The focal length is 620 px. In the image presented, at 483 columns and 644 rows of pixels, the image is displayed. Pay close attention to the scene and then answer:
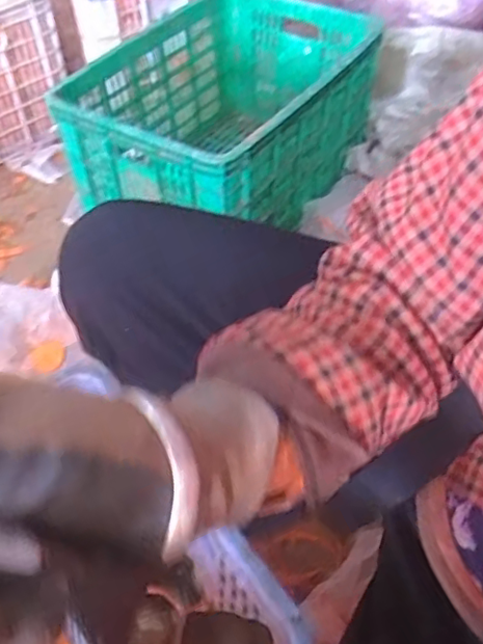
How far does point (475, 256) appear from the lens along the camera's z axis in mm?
295

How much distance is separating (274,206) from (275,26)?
430 mm

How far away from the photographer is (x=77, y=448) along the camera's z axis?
7.41 inches

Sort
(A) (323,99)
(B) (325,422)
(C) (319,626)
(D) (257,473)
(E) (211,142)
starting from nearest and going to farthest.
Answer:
1. (D) (257,473)
2. (B) (325,422)
3. (C) (319,626)
4. (A) (323,99)
5. (E) (211,142)

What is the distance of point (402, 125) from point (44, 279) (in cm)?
72.9

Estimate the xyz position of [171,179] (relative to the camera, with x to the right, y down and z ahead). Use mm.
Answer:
(-101, -205, 905)

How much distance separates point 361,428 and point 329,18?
1.041 m

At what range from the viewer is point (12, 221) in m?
1.153

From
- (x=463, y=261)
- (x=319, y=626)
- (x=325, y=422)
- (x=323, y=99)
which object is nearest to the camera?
(x=325, y=422)

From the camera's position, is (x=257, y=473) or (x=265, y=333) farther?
(x=265, y=333)

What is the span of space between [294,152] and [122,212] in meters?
0.534

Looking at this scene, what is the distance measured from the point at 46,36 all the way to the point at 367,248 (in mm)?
1098

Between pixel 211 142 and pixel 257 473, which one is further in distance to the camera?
pixel 211 142

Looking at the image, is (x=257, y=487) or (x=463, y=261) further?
(x=463, y=261)

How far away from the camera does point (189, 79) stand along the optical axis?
1.215 metres

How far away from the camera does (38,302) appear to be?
96.4 cm

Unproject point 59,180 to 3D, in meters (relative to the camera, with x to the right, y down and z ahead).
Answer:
(-0.356, -0.276, 1.223)

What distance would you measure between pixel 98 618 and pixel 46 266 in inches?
37.37

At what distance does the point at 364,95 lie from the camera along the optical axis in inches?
44.04

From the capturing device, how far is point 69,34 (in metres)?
1.276

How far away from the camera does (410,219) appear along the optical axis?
313mm

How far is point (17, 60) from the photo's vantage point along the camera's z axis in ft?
3.923

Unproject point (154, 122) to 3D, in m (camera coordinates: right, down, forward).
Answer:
(-0.166, -0.376, 1.184)
